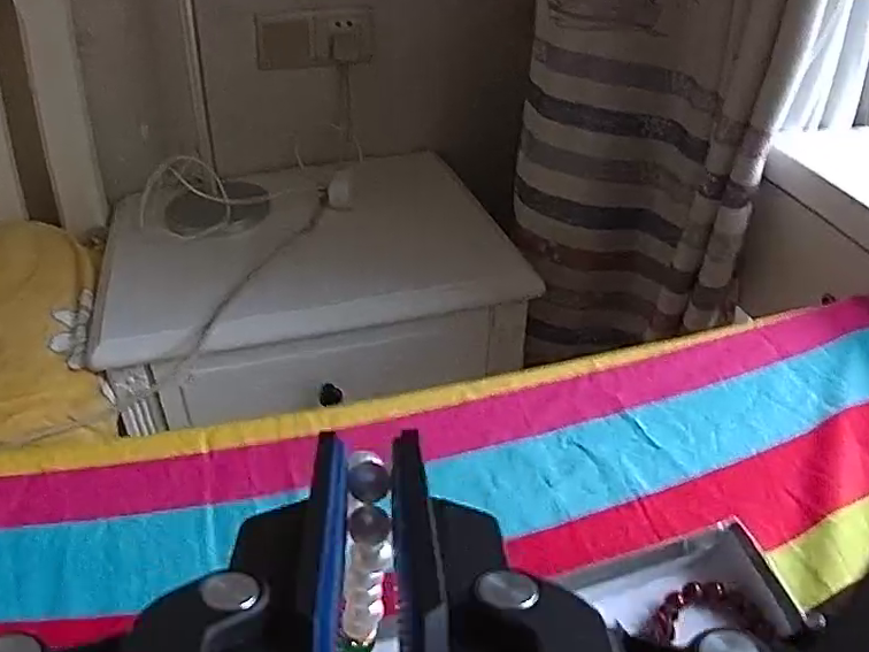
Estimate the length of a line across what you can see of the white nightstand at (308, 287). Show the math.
Physical span ≈ 51.8 cm
Opposite edges: (94, 321), (518, 254)
Span in pixels = √((518 - 94)² + (321 - 254)²) = 429 px
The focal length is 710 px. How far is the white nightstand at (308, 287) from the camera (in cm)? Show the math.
Distance from the camera = focal length × physical span / span in pixels = 710 × 51.8 / 429 = 85.7 cm
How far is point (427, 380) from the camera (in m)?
0.848
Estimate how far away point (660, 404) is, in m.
0.427
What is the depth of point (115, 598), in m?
0.319
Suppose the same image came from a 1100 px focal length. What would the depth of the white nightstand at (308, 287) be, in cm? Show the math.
Distance from the camera = focal length × physical span / span in pixels = 1100 × 51.8 / 429 = 132.8 cm
